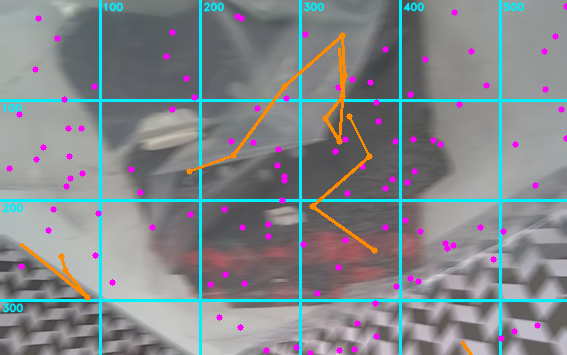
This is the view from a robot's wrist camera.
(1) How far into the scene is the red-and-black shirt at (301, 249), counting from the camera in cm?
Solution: roughly 42.8cm
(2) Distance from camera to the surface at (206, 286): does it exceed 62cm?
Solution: no
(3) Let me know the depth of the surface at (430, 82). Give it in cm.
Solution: roughly 33.8cm
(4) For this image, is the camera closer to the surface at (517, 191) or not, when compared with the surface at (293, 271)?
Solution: yes
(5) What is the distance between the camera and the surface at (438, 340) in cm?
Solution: roughly 37.4cm
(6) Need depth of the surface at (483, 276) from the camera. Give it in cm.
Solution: roughly 38.4cm
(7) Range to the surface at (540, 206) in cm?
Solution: roughly 38.2cm
